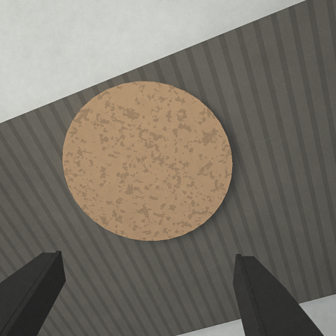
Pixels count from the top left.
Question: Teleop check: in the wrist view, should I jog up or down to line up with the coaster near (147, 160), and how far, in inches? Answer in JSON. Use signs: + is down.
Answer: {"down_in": -0.5}

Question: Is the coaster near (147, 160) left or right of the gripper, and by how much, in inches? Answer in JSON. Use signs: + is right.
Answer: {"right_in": -0.3}

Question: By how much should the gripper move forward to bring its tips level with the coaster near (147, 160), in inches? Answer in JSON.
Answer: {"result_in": 3.1}

